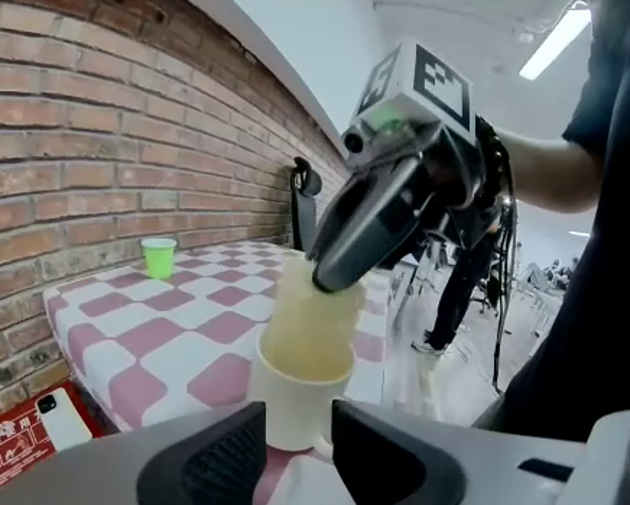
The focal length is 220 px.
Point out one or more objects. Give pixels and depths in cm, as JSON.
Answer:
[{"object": "cup", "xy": [302, 397], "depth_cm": 12.8}, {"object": "sponge", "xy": [314, 316], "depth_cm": 15.6}]

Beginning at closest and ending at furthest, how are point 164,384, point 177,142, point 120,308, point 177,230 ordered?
point 164,384, point 120,308, point 177,142, point 177,230

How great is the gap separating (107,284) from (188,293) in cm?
18.2

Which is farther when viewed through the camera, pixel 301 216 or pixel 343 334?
pixel 301 216

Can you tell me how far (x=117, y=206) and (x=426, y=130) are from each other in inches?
23.38

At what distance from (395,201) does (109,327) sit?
0.385 m

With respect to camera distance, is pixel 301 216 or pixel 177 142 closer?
pixel 177 142

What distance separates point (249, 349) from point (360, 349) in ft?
0.589

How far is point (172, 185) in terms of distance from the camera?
1.807ft

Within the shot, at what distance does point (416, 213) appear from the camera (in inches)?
5.70

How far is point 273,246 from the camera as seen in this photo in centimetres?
96.4

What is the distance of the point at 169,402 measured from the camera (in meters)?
0.158

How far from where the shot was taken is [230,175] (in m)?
0.776

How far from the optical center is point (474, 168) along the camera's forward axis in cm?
13.8

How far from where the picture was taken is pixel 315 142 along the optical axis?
57.02 inches

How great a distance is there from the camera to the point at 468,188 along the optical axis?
13.7 cm

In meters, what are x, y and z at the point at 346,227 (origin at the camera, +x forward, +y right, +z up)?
(0.149, 0.021, 0.017)

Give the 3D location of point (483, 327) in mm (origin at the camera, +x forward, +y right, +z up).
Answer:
(2704, 2520, -1001)
